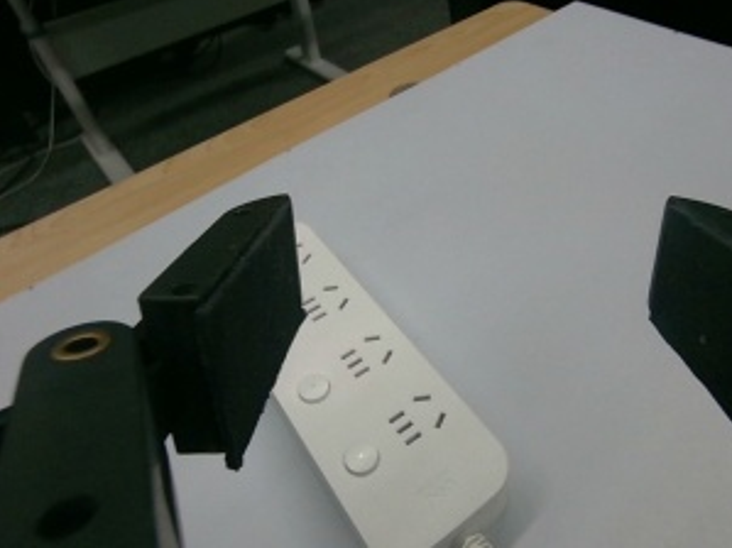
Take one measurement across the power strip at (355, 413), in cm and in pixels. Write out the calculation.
Actual size ≈ 6.7 cm
Endpoints: (311, 453), (423, 355)
Apparent size = √((423 − 311)² + (453 − 355)²) = 149 px
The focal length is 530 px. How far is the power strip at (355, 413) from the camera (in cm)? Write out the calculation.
Depth = focal length × actual size ÷ apparent size = 530 × 6.7 ÷ 149 = 23.8 cm
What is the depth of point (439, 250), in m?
0.349
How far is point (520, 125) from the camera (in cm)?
44.4
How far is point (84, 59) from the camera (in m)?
1.397
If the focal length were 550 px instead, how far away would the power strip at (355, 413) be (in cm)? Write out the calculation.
Depth = focal length × actual size ÷ apparent size = 550 × 6.7 ÷ 149 = 24.7 cm
